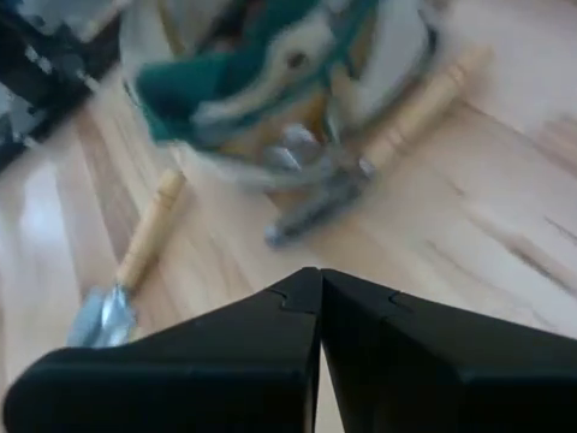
1. So is pixel 24,167 further from the camera than 300 millimeters, would you say? Yes or no?
Yes
2. So is pixel 265,227 further from the camera than 120 millimeters, would you say? Yes or no?
Yes
3. So is pixel 203,288 further from the camera than 200 millimeters, would you say? Yes or no?
Yes
4. So is pixel 468,271 further from the camera than 470 millimeters, would you say? Yes or no?
No
5. So is pixel 209,242 further from the camera than 100 millimeters, would you say? Yes or no?
Yes
6. So is pixel 189,308 further from the camera than 570 millimeters, would you say? Yes or no?
No
7. Camera distance of pixel 135,143?
384 millimeters
